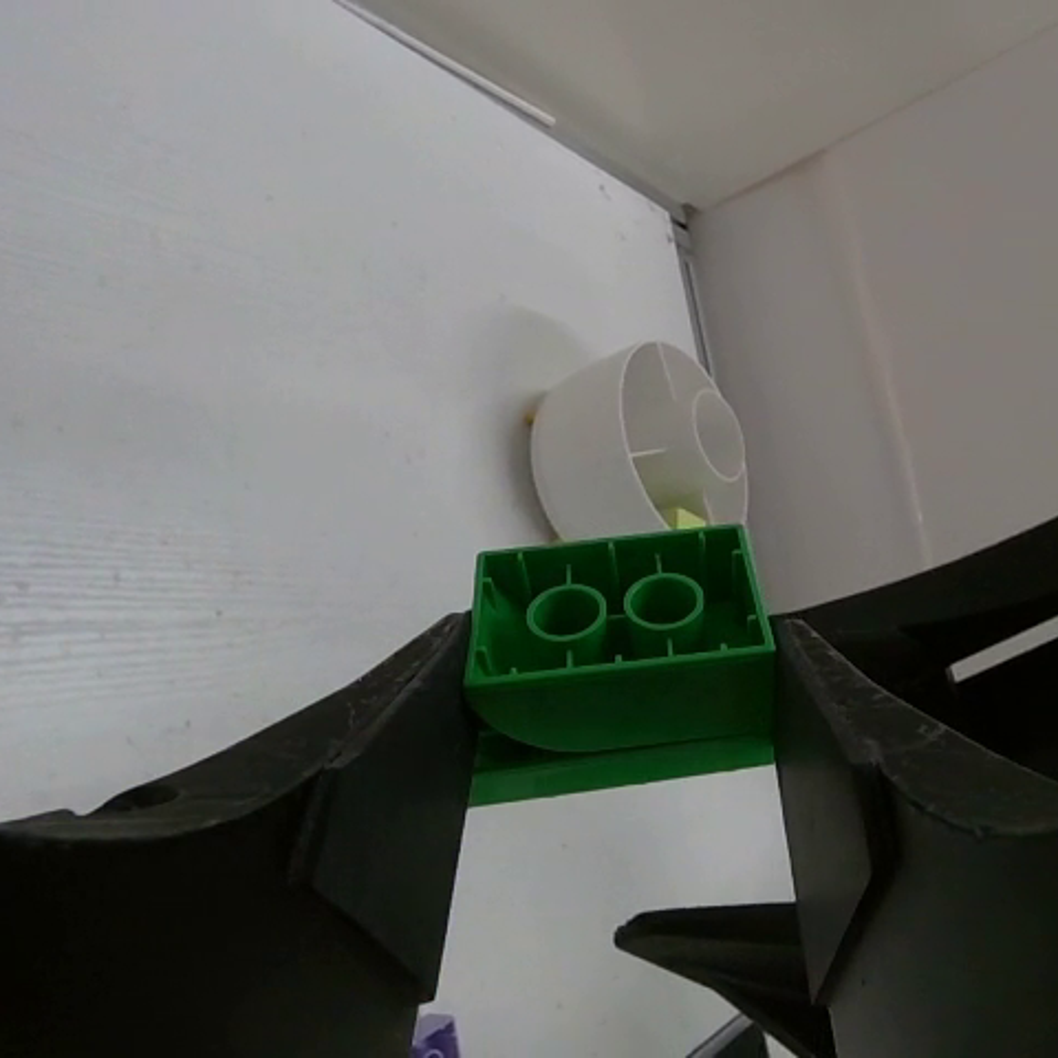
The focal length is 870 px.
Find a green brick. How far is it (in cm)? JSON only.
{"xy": [569, 673], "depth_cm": 13.0}
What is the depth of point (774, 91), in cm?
76.3
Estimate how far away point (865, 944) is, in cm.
8.0
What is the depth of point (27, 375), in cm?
34.6
